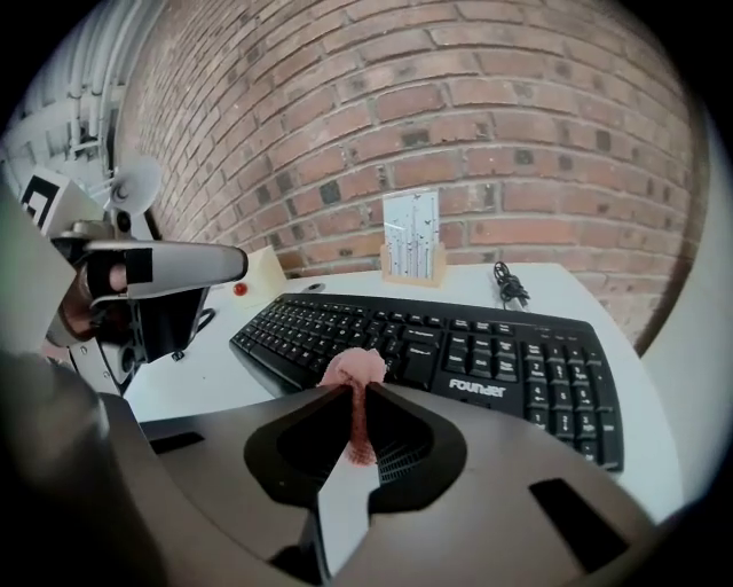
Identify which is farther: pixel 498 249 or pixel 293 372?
pixel 498 249

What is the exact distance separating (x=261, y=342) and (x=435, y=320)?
0.214m

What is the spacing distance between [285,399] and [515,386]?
0.146 meters

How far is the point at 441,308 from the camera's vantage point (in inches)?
6.77

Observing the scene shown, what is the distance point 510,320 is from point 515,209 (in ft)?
0.745

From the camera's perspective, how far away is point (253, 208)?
377 mm

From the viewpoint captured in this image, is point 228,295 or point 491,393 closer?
point 491,393

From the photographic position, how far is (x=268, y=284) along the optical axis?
354 mm

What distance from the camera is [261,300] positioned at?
0.364 m

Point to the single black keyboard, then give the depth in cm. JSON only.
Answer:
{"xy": [482, 351], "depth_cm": 11.8}

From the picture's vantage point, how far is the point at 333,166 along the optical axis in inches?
10.84

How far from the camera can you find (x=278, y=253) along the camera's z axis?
1.438 feet

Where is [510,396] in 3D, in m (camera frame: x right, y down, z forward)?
(0.097, 0.066, 0.085)

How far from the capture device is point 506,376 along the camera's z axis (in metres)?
0.095

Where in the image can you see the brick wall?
[458, 103]

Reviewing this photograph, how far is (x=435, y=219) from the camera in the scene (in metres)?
0.222

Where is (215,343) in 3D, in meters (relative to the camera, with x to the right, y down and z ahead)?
(-0.296, 0.092, 0.275)

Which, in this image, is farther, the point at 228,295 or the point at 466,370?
the point at 228,295

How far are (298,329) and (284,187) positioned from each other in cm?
32.2
